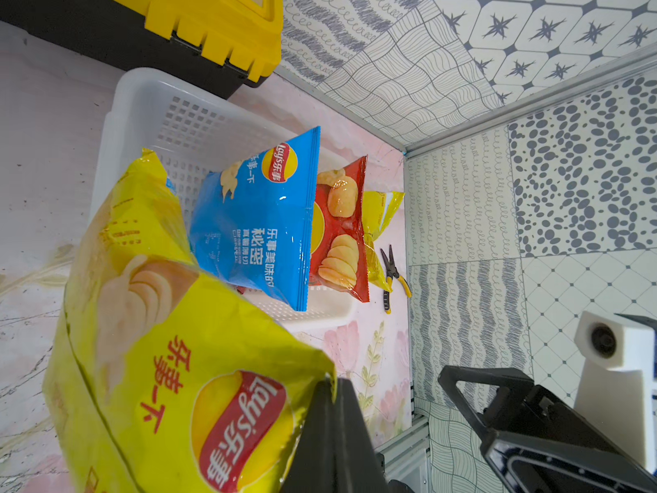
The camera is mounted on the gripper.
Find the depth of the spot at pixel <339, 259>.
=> approximately 336 millimetres
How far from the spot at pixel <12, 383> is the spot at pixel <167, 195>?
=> approximately 283 millimetres
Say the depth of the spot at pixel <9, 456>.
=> approximately 272 millimetres
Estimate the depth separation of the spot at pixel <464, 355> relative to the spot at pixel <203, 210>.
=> approximately 368 millimetres
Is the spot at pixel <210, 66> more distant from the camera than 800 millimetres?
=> nope
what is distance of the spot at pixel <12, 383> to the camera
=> approximately 276 millimetres
